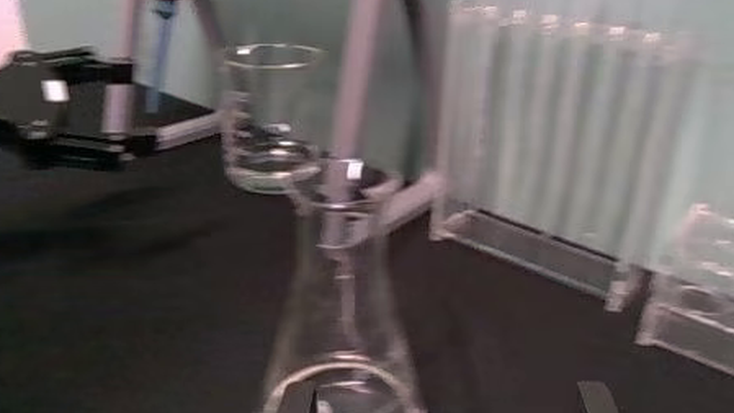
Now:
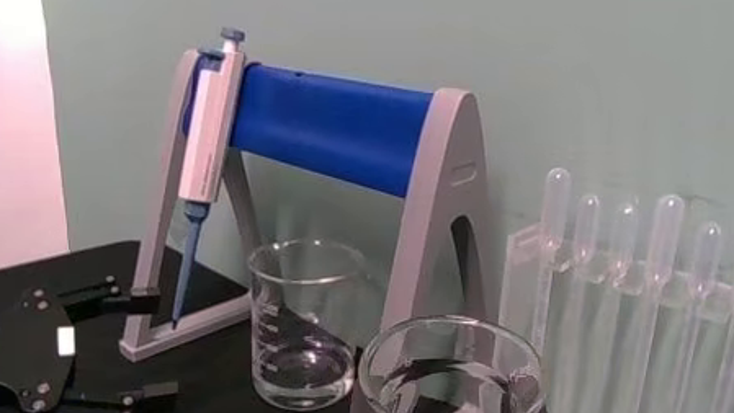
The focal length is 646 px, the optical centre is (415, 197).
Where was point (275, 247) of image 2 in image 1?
[241, 51]
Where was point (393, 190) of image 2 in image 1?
out of view
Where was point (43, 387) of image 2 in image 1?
[38, 122]
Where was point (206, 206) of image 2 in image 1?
[174, 1]
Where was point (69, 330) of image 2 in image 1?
[56, 83]
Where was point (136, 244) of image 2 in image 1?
hidden
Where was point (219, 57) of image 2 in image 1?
out of view
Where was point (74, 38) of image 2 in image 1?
out of view
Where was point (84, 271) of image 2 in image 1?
hidden
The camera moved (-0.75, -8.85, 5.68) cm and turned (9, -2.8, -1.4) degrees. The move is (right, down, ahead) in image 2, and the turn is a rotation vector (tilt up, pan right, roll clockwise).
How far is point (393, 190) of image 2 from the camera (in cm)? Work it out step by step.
Match in image 1: out of view, so can't triangulate
Estimated depth ≈ 41.4 cm
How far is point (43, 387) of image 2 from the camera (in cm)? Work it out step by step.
Match in image 1: (38, 122)
Lens distortion: small
Without the rotation = (38, 122) rotated by (-9, 2.8, 1.4) degrees = (82, 216)
Parallax in y = 216 - 387 = -171 px
Pixels from centre = 216 - 197 = 19 px
Depth = (focal length · move down - pixels from centre · move ahead) / parallax = (646 · (-8.85) - 19 · 5.68) / (-171) = (-5717.1 - 107.92) / (-171) = -5825.02 / (-171) = 34.1 cm
